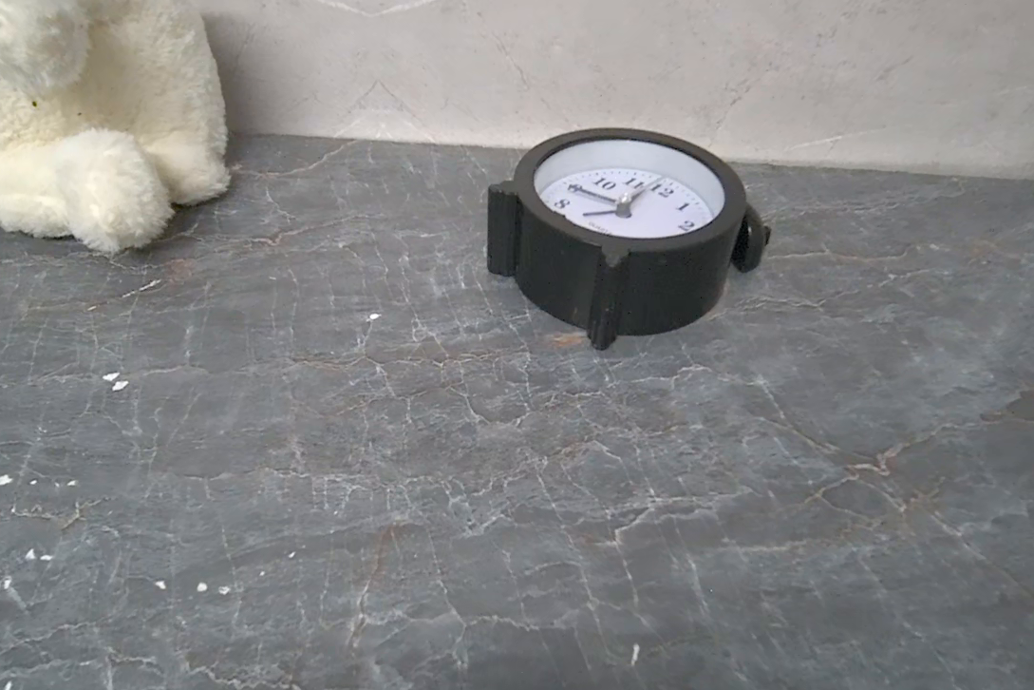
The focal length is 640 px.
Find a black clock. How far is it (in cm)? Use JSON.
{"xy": [624, 222], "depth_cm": 28.4}
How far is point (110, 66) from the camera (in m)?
0.303
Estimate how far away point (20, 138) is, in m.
0.296
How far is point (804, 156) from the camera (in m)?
0.408
